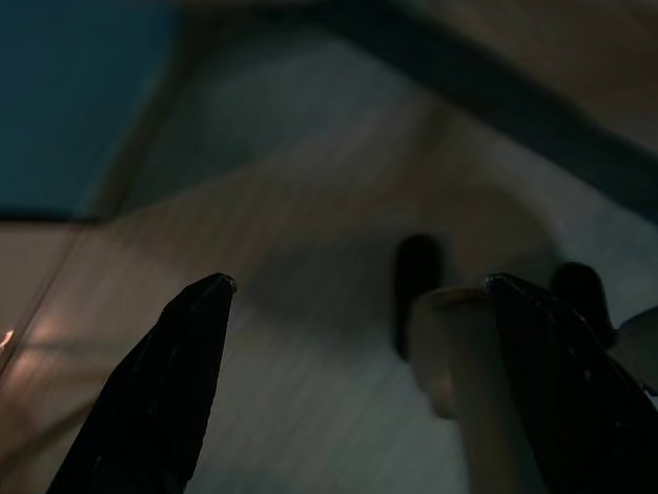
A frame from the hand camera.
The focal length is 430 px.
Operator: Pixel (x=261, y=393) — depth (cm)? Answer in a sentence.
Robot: The depth is 63.1 centimeters.
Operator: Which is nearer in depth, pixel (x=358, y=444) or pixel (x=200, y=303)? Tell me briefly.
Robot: Should be pixel (x=200, y=303).
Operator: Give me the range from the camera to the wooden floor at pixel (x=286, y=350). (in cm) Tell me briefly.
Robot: Roughly 62.4 centimeters.
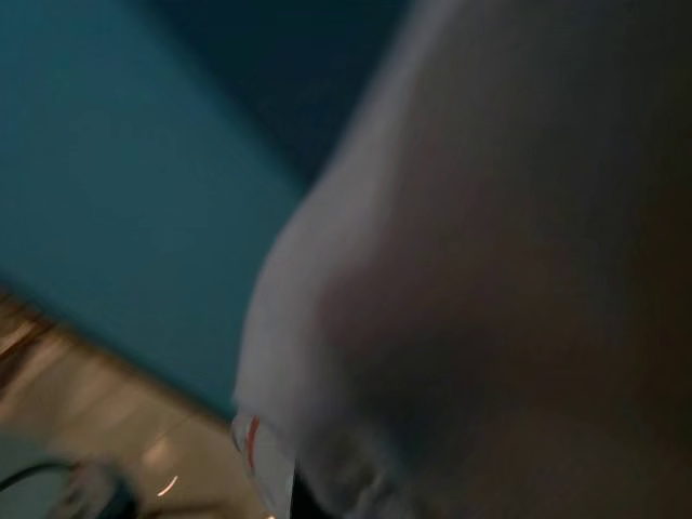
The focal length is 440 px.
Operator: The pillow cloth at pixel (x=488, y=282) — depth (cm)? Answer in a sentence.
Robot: The depth is 8.0 centimeters.
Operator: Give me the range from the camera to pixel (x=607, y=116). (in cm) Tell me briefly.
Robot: Roughly 9.0 centimeters.
